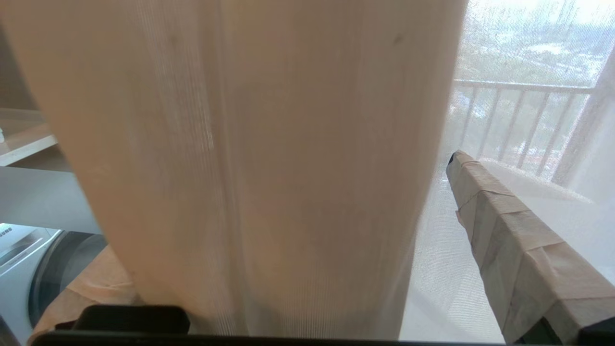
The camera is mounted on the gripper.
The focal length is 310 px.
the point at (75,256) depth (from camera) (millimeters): 1101
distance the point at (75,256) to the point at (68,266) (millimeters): 37
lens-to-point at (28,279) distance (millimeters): 967
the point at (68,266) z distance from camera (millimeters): 1086
